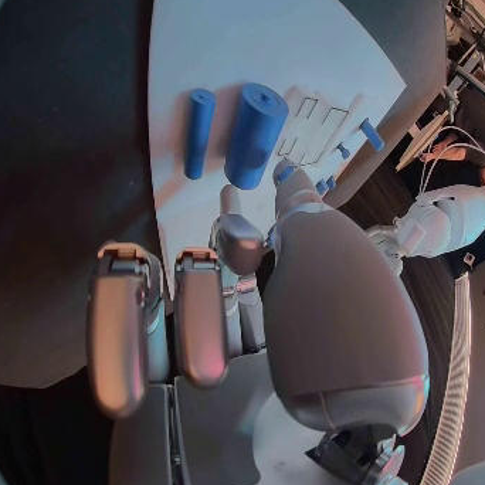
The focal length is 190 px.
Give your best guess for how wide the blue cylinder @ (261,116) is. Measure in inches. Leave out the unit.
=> 1.1
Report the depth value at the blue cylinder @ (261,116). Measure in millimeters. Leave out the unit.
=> 103
